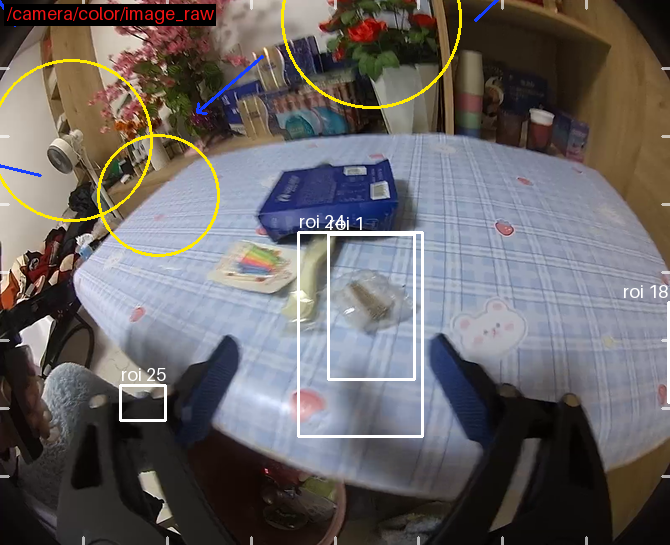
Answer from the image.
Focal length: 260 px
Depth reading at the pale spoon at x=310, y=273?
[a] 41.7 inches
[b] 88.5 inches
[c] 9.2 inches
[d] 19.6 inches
c
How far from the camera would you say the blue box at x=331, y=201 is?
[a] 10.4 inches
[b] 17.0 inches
a
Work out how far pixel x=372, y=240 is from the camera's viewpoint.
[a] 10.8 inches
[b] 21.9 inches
a
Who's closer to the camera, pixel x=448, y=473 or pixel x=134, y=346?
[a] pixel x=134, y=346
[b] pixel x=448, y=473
b
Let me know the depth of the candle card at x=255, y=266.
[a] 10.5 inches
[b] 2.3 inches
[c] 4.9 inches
a
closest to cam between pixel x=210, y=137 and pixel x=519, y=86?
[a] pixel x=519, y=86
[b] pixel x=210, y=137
a
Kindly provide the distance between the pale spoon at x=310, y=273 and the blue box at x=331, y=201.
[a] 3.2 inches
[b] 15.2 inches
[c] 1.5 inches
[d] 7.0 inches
a
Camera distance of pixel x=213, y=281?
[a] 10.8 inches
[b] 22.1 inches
a
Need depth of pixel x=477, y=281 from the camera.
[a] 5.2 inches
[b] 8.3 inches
b
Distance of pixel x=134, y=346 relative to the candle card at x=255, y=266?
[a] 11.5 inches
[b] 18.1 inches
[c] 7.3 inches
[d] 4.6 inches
c
